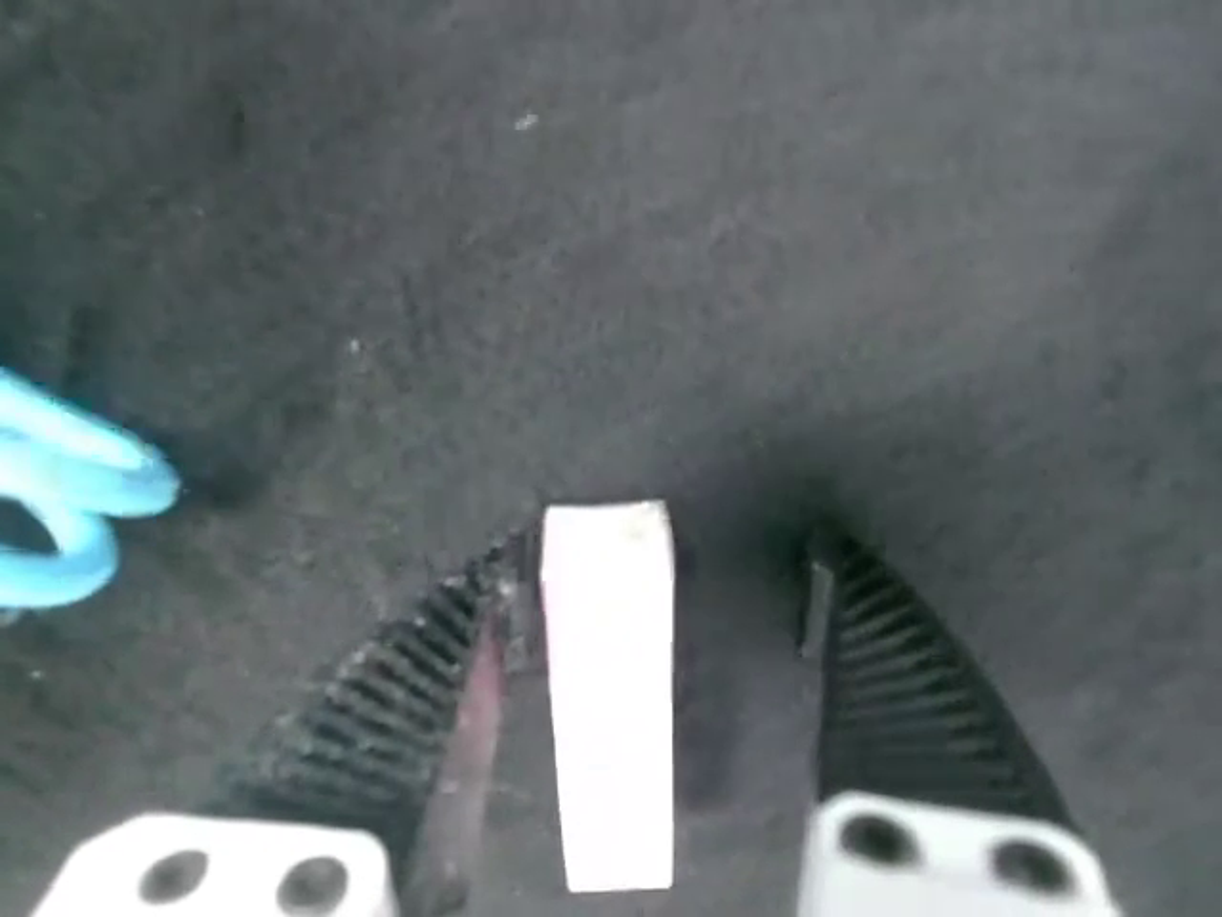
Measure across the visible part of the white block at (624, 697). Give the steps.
True size ~ 1.8 cm
Edges: (550, 697), (671, 697)
Apparent size = 671 - 550 = 121 px
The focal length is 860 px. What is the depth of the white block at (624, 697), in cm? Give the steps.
Depth = focal length * true size / apparent size = 860 * 1.8 / 121 = 12.8 cm
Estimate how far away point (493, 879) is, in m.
0.161
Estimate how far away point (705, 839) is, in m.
0.154
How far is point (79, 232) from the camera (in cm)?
11.0
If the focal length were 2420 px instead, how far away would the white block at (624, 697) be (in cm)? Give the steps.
Depth = focal length * true size / apparent size = 2420 * 1.8 / 121 = 36.0 cm
